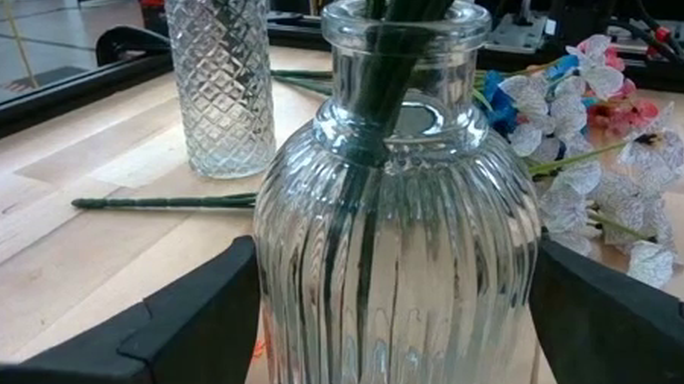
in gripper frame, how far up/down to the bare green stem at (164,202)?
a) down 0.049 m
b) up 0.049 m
a) down 0.049 m
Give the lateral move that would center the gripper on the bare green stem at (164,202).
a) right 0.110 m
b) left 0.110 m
b) left 0.110 m
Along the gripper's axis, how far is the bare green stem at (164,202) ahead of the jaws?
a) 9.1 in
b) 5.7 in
b) 5.7 in
